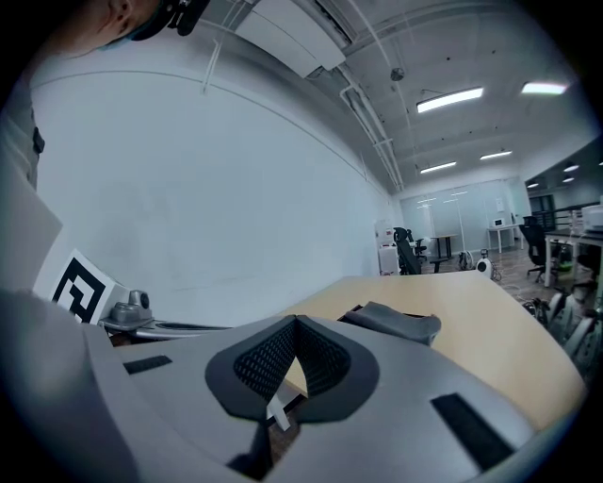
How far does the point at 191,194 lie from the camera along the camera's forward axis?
0.48 meters

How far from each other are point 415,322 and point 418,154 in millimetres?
5153

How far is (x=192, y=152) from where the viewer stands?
475mm

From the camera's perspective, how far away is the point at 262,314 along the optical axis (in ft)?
2.08

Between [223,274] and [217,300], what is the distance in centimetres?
10.7

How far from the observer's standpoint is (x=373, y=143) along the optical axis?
81.01 inches

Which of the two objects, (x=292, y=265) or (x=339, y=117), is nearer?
(x=292, y=265)

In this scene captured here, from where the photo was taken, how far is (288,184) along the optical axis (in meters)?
0.88

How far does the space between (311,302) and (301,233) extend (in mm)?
424

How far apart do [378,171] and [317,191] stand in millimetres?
3173

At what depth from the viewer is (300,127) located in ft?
3.56

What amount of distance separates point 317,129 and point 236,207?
1373mm

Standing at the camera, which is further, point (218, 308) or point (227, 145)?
point (227, 145)

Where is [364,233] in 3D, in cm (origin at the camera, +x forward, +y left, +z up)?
(172.2, -79.6, 11.0)

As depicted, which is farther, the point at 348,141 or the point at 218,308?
the point at 348,141

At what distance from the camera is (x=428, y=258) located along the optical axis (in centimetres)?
327.8

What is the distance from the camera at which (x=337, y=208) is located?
1309 millimetres

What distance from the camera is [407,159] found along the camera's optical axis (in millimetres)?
3382

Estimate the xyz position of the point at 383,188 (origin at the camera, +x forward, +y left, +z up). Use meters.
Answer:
(3.331, -2.180, 1.429)

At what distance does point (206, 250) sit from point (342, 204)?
127.0 cm

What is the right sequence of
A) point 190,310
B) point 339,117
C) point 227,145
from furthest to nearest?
point 339,117 > point 227,145 > point 190,310

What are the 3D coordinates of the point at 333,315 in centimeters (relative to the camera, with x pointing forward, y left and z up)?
(56.3, -13.5, -31.5)

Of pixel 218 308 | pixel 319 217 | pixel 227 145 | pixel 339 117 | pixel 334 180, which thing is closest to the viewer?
pixel 218 308
